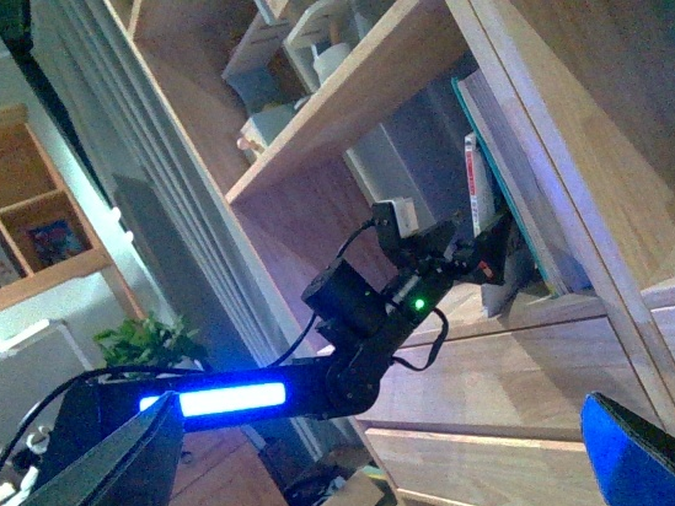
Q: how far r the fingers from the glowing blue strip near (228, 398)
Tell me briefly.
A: 0.325 m.
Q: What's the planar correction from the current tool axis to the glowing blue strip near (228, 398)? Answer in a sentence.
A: It's 0.100 m to the left and 0.203 m down in the gripper's frame.
